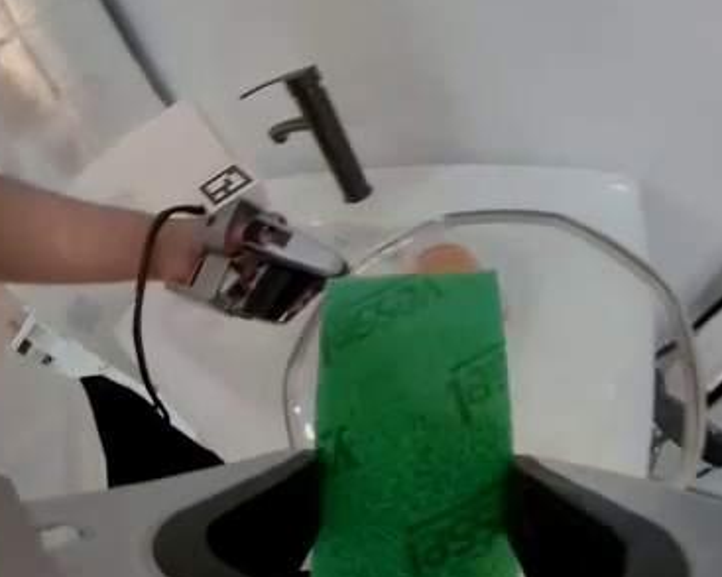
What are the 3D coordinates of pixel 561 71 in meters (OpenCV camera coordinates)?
(0.186, -0.218, 0.214)

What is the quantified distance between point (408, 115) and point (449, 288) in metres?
0.35

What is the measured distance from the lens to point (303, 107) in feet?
1.06

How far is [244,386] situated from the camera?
28.2 cm

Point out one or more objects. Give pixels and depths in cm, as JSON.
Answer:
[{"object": "sponge", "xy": [416, 434], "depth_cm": 8.5}]

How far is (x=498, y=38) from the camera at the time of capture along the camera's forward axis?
22.9 cm

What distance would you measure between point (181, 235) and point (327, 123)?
0.673 feet

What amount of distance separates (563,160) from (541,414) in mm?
279

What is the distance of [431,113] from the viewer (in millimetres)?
336

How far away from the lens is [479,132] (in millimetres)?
316

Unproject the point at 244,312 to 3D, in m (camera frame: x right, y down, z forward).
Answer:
(-0.124, 0.024, 0.313)

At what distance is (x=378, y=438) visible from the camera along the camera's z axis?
8.7cm

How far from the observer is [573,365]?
0.554 feet

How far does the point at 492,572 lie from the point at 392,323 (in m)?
0.09

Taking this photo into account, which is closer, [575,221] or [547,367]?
[547,367]

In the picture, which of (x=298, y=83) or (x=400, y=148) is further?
(x=400, y=148)

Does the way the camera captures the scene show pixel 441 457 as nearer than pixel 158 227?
Yes

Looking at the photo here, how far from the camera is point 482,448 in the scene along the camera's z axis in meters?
0.08
